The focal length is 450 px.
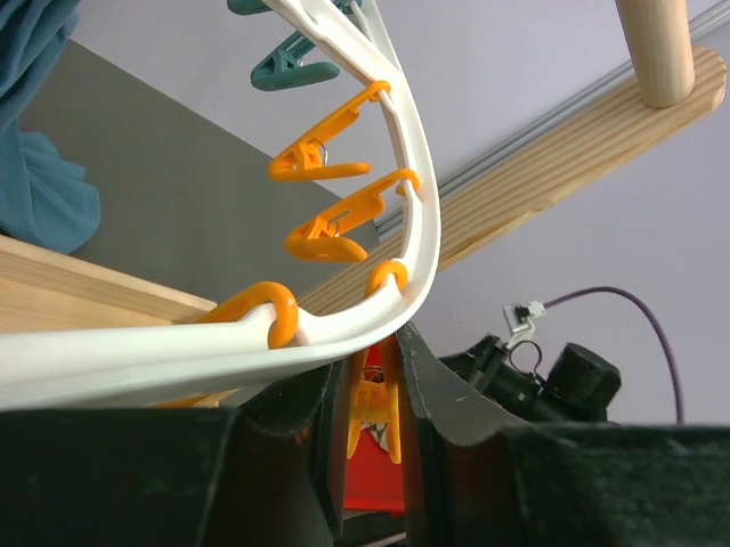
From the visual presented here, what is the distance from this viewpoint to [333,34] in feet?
0.603

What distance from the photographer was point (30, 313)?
1.437 feet

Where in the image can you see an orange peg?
[374, 419]

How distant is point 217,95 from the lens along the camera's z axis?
78.5 centimetres

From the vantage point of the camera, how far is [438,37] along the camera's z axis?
0.781 m

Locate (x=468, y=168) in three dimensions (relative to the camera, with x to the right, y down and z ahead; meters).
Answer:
(0.241, -0.263, 1.102)

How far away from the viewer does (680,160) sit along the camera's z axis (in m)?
0.861

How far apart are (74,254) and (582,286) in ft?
2.889

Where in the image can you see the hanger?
(418, 228)

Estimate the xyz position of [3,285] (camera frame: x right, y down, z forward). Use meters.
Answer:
(-0.359, 0.011, 0.431)

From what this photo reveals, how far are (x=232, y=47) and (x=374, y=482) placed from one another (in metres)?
0.751

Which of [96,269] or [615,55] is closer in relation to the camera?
[96,269]

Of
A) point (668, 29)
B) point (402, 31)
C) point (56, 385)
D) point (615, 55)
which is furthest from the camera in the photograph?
point (615, 55)

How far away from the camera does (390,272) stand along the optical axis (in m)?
0.143

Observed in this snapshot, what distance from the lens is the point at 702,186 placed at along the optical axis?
833 millimetres

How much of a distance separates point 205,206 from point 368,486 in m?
0.524

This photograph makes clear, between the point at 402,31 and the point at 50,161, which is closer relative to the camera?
the point at 50,161

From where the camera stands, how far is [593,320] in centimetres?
88.9

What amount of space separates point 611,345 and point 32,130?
98.9 cm
